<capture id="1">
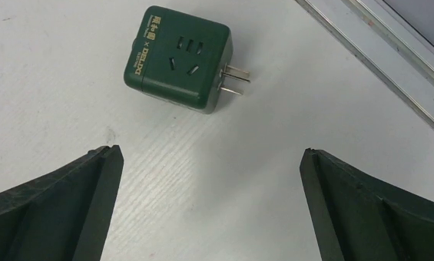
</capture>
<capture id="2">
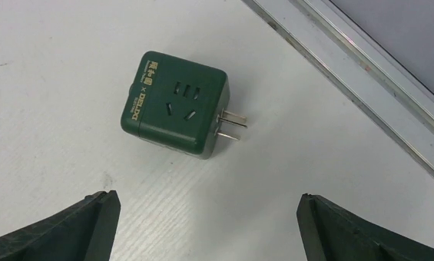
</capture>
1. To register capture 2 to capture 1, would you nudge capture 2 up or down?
up
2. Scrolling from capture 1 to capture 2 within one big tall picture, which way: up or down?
up
